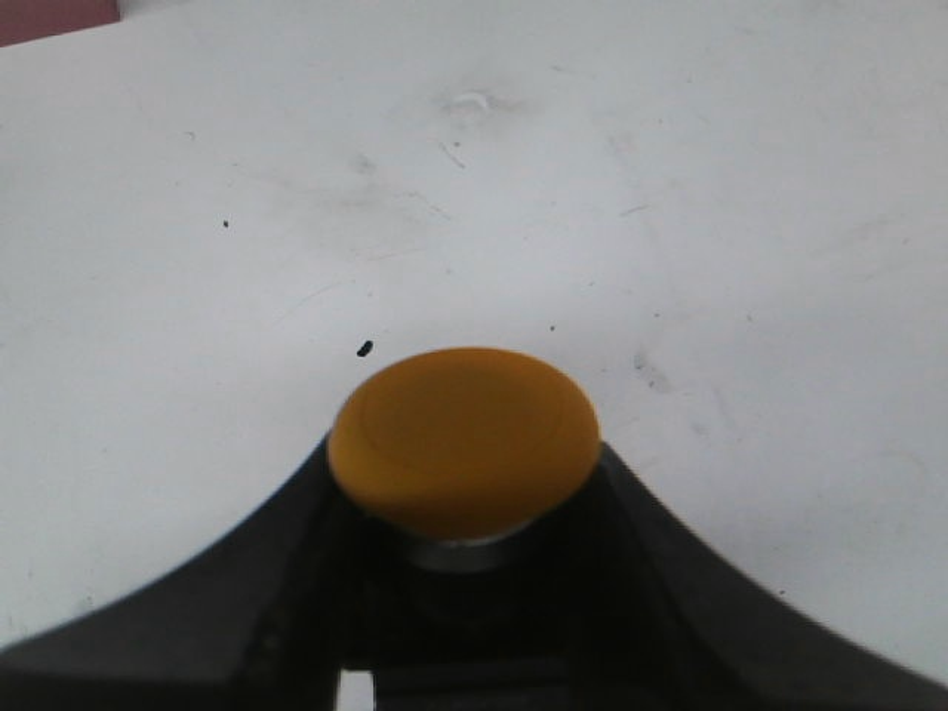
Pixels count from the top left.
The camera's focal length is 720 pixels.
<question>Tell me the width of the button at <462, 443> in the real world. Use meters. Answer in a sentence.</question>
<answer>The width of the button at <462, 443> is 0.037 meters.</answer>
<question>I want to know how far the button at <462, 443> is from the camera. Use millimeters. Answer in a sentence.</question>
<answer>The depth of the button at <462, 443> is 99 millimeters.</answer>
